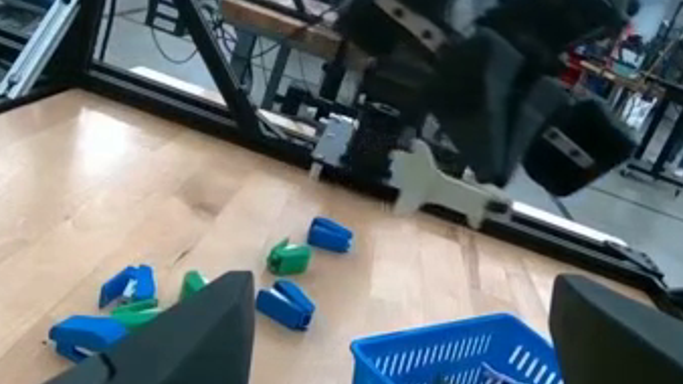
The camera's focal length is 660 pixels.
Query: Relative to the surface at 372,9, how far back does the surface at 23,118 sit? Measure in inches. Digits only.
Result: 11.0
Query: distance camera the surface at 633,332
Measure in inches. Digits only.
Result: 3.2
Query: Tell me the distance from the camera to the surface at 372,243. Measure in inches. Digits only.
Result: 25.0
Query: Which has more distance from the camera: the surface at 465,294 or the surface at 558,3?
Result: surface at 465,294
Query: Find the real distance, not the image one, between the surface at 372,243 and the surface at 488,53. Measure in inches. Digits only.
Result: 12.7
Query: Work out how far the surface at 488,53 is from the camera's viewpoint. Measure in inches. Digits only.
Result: 13.4
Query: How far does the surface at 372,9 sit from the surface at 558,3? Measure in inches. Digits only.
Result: 4.0
